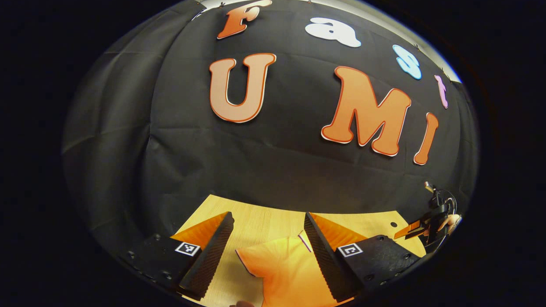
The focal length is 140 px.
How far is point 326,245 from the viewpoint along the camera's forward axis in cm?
7.8

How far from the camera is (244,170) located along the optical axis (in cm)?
57.6

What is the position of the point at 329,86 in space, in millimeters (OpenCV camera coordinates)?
(190, -255, 397)

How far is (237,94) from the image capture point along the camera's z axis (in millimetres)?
471

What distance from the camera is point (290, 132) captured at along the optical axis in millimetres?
485

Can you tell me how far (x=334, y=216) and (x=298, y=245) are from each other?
279 millimetres

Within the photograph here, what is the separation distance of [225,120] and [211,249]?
1.710 ft

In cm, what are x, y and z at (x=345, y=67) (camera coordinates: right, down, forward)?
(25.5, -34.0, 35.1)

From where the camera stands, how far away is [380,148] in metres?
0.424

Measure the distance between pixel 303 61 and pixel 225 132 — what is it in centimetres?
42.8

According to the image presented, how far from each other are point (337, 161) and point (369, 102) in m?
0.281

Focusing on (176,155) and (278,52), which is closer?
(278,52)

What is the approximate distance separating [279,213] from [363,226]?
43.1 cm

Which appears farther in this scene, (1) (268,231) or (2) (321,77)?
(1) (268,231)

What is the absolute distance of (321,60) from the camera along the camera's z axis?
36.4cm

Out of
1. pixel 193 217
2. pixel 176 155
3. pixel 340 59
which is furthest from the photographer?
pixel 176 155

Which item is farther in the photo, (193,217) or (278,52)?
(193,217)

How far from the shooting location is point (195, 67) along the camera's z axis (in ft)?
1.407

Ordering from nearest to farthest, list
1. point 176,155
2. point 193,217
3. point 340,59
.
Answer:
point 340,59, point 193,217, point 176,155

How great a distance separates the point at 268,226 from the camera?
48.8 centimetres

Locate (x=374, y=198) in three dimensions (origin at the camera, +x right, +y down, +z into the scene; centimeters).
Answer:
(51.8, 25.5, 53.7)

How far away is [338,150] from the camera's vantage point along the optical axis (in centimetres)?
47.2

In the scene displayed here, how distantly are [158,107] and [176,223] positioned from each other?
0.707 metres
